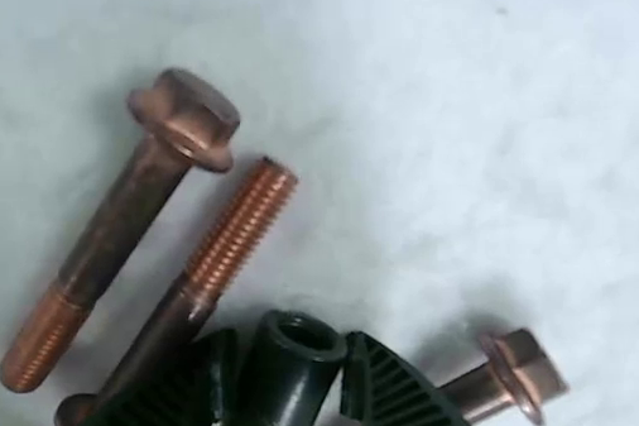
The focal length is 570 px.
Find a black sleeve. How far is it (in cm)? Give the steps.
Position in the image: (279, 401)
Opposite edges: (238, 385), (313, 422)
Apparent span = √((313 − 238)² + (422 − 385)²) = 84 px
Real span ≈ 1.8 cm
Depth = focal length × real span / apparent span = 570 × 1.8 / 84 = 12.2 cm
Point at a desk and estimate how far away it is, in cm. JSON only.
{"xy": [489, 109], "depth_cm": 11.7}
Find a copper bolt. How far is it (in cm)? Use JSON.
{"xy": [494, 384], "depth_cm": 12.5}
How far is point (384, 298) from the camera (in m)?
0.130
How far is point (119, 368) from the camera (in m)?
0.132
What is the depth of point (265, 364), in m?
0.119
